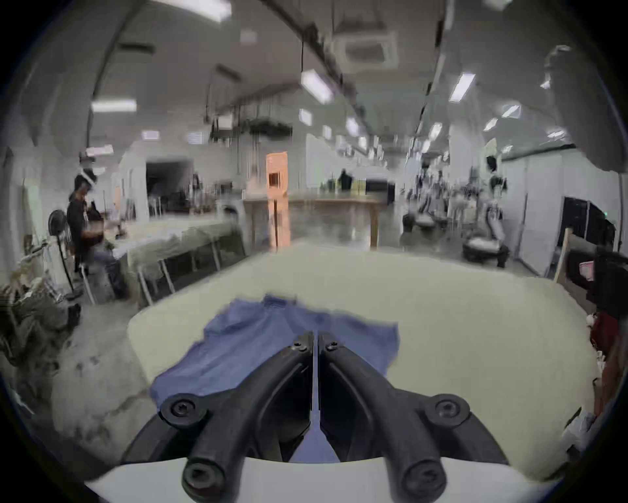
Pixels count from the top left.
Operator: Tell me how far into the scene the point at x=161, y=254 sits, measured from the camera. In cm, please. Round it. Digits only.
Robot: 108
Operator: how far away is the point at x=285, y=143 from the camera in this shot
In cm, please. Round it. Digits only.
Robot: 664
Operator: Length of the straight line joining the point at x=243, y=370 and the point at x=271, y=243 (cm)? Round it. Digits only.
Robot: 262
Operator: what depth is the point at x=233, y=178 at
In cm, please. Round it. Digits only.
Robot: 699
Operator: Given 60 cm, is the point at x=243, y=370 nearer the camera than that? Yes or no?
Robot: Yes.
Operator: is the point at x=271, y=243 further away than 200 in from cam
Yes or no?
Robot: No.
